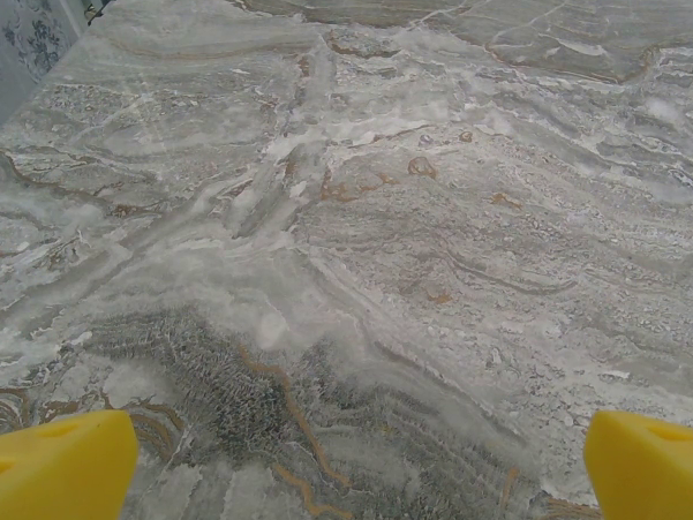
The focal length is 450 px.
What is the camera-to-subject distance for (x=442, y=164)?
224mm

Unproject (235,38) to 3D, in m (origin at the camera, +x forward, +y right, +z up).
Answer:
(0.309, -0.075, 0.150)

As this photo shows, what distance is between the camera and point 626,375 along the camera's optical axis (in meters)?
0.156

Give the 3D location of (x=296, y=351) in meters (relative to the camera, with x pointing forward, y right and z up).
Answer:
(0.167, -0.018, -0.034)

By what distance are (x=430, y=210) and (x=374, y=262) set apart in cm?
3.9

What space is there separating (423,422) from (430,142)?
145 mm

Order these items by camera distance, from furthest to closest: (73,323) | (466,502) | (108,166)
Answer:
(108,166) → (73,323) → (466,502)

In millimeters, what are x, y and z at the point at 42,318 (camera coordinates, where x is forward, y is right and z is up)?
(180, -122, -24)

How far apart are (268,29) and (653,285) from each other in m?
0.280

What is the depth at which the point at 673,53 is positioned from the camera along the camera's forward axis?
27.7cm

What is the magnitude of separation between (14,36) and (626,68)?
1.395 feet

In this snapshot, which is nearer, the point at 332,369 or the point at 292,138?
the point at 332,369

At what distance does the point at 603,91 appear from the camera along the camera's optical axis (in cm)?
25.7

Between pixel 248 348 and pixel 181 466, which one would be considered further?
pixel 248 348

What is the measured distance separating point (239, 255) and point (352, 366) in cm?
7.1

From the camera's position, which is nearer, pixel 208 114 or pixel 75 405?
pixel 75 405

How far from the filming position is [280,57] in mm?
292

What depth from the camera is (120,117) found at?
10.21 inches

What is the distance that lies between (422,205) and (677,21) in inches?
9.76

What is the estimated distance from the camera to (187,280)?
188 millimetres

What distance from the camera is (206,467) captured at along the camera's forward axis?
0.471 ft

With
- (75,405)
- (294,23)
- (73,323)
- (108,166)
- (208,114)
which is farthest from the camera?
(294,23)

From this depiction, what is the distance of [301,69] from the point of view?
0.281m
